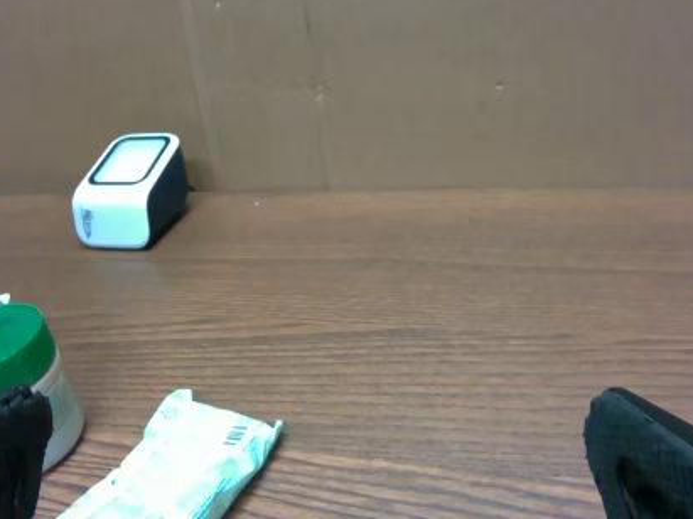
depth of the small barcode at (238, 432)
(in centimeters) 30.6 cm
What's the horizontal offset of the small barcode at (238, 432) from the tool tip in this view, in centimeters? left: 5.2 cm
Identify whether the end effector should move up or down in the wrist image to point at the small barcode at (238, 432). down
